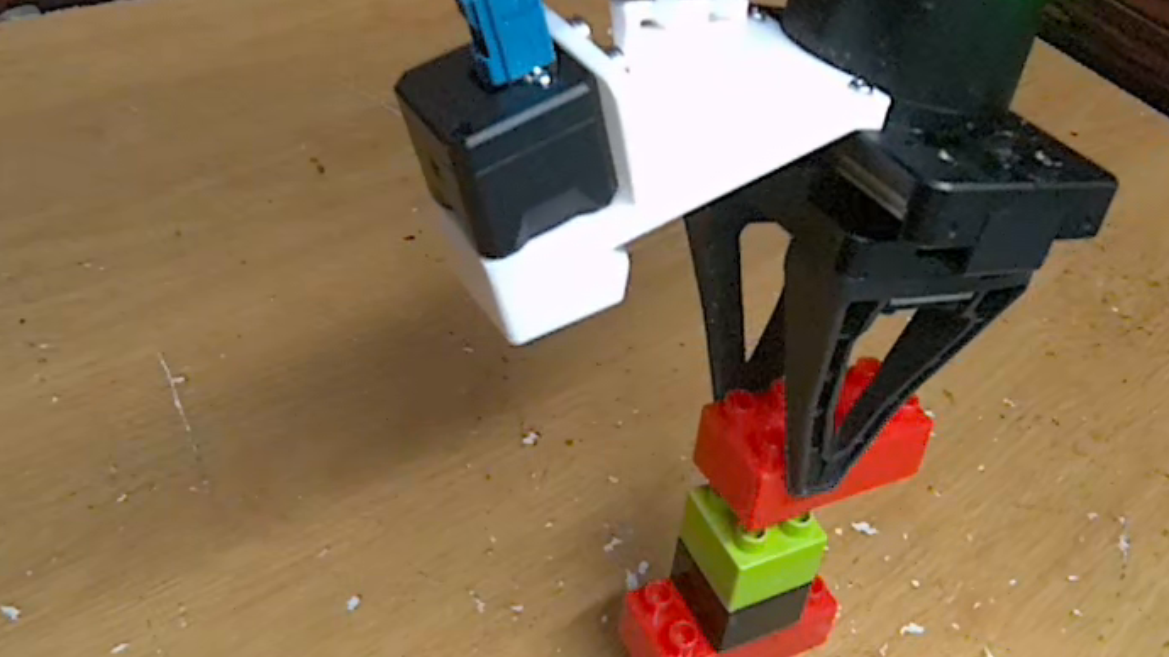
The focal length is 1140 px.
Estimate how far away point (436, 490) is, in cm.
44.0
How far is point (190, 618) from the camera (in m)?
0.383
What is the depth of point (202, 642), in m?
0.378
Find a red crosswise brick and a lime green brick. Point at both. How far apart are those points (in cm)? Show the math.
Red crosswise brick: at (670, 647), depth ≈ 34.1 cm
Lime green brick: at (749, 547), depth ≈ 32.0 cm
Gap across the image ≈ 3.8 cm
Depth gap = 34.1 - 32.0 = 2.1 cm
Straight-line distance = √(gap across the image² + depth gap²) = √(3.8² + 2.1²) = 4.3 cm
